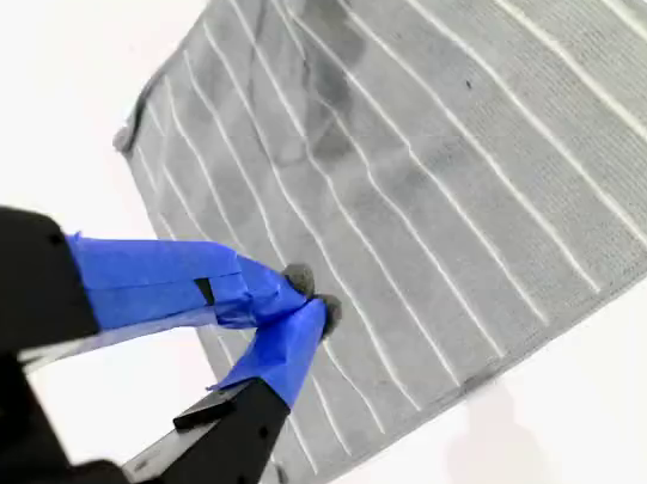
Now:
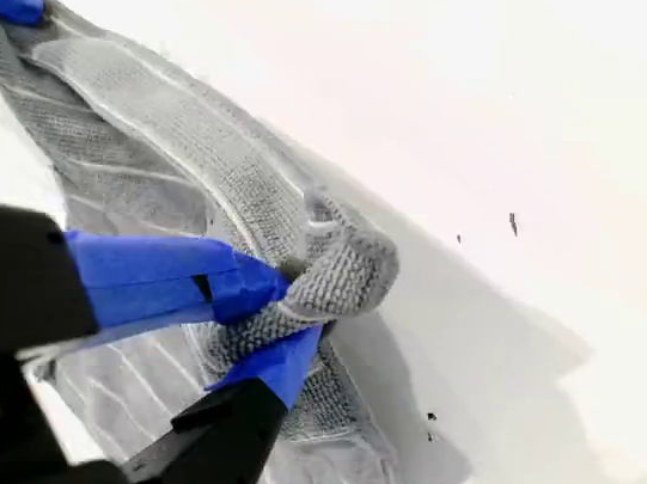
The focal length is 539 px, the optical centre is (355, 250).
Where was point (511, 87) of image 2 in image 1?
out of view
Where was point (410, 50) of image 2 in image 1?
out of view
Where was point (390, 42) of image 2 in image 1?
out of view
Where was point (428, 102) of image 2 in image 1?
out of view
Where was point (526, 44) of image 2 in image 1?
out of view
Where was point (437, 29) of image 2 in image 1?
out of view
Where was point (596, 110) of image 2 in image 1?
out of view
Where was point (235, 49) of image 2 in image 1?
out of view
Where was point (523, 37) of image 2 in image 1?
out of view
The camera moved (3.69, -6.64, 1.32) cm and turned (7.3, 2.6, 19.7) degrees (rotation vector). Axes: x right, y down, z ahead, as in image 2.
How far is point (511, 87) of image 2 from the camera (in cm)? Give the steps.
Match in image 1: out of view, so can't triangulate
Depth ~ 16.6 cm
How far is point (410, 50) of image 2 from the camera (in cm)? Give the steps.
Match in image 1: out of view, so can't triangulate
Depth ~ 18.2 cm
